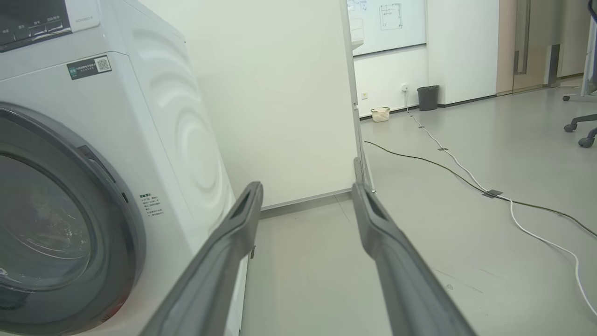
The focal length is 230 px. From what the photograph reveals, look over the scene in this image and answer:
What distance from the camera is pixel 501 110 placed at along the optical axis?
1.971 metres

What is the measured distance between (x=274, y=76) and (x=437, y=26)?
2.243 m

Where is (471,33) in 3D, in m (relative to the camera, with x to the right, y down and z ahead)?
(1.569, -1.368, 2.018)

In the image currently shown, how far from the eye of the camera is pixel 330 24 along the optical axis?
81.9 centimetres

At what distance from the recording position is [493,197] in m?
0.913

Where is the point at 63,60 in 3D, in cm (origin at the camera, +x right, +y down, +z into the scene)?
(-33.0, -17.4, 31.0)

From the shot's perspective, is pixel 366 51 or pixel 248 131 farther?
pixel 366 51

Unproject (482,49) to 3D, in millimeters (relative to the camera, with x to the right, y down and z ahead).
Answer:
(1691, -1239, 2049)

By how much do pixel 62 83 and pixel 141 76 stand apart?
4.26 inches

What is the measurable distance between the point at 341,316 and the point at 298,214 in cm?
57.2

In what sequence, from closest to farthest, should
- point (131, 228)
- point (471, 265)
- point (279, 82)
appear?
point (131, 228), point (471, 265), point (279, 82)

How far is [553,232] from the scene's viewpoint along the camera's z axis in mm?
679

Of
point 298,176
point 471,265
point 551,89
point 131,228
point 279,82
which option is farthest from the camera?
point 551,89

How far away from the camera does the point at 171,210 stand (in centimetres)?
41.5

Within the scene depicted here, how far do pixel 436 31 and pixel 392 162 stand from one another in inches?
67.74

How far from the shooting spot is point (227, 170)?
98.8 centimetres

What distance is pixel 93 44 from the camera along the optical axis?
12.18 inches

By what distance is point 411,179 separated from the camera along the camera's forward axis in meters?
1.202

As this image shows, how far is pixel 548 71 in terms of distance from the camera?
1.890 meters

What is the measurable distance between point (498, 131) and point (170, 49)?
1.959 meters

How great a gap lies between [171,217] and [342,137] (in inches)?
29.98

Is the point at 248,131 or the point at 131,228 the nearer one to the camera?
the point at 131,228
